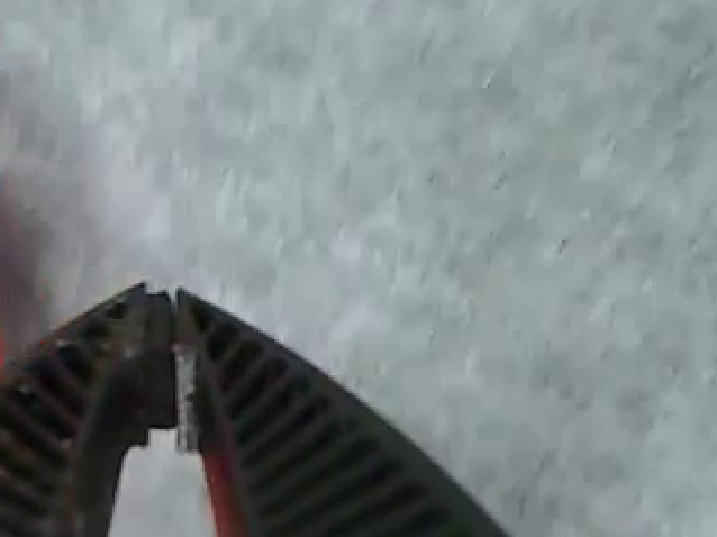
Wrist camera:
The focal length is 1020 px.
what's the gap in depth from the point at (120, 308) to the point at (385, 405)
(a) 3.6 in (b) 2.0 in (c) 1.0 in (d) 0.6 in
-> (a)
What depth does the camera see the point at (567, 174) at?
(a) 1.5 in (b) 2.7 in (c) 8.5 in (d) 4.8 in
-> (c)
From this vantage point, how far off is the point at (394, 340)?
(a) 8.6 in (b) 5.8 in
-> (a)
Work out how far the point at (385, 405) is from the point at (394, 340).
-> 0.6 in
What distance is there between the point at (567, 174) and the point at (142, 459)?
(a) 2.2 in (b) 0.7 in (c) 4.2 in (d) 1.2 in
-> (c)
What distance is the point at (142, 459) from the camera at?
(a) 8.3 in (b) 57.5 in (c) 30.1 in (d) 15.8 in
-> (a)
